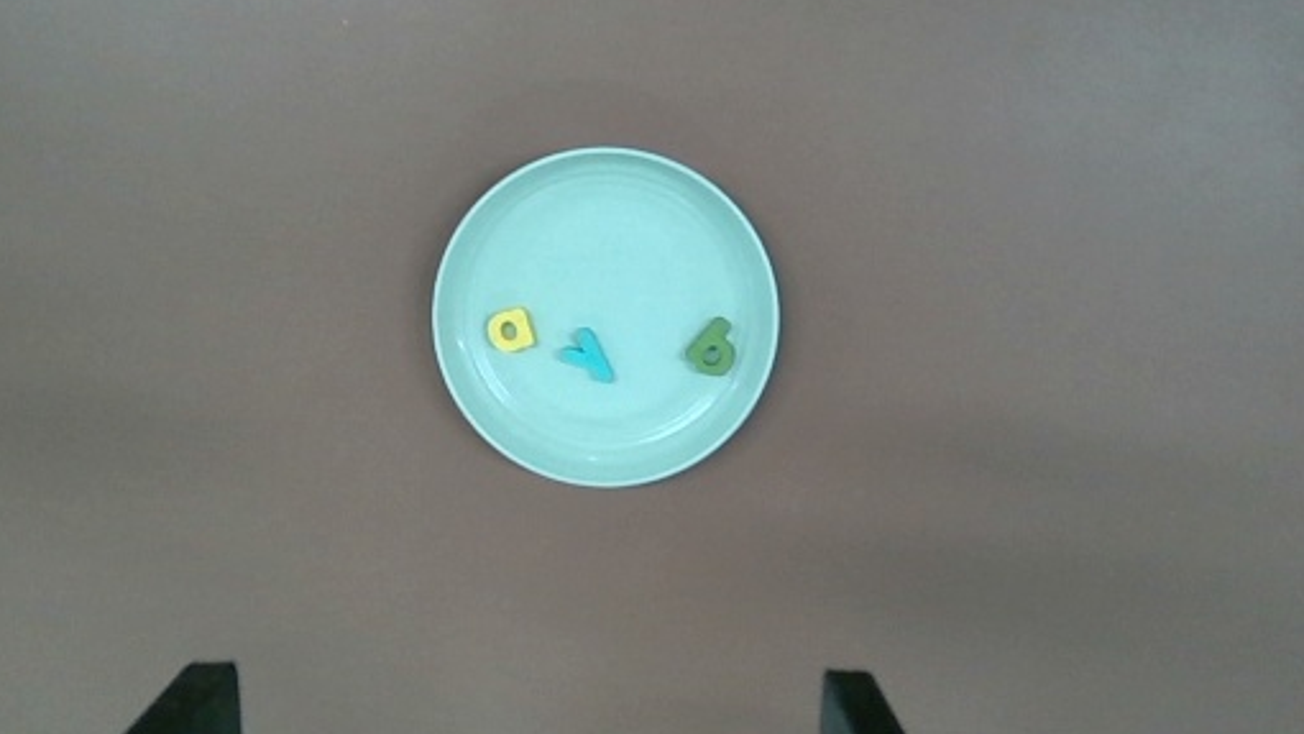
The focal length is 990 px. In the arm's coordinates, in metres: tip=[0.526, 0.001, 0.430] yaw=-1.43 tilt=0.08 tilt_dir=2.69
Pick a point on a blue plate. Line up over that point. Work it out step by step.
Blue plate: at (607, 300)
Going straight down, the gripper lands at: (609, 303)
Offset right in the picture: about -0.001 m
Offset up in the picture: about 0.001 m
Picture right, in the arm's axes = (cos(yaw), sin(yaw)) = (cos(-1.43), sin(-1.43)) = (0.140, -0.990)
Picture up, in the arm's axes = (-sin(yaw), cos(yaw)) = (0.990, 0.140)
Move = offset right * picture right + offset up * picture up = -0.001 * (0.140, -0.990) + 0.001 * (0.990, 0.140) = (0.001, 0.001) m
Goal = tip + move = (0.526, 0.001) + (0.001, 0.001) = (0.527, 0.002) m
Length of the move = sqrt(0.001^2 + 0.001^2) = 0.001 m
Already lined up (within 0.02 m)? 0.001 < 0.02, so yes
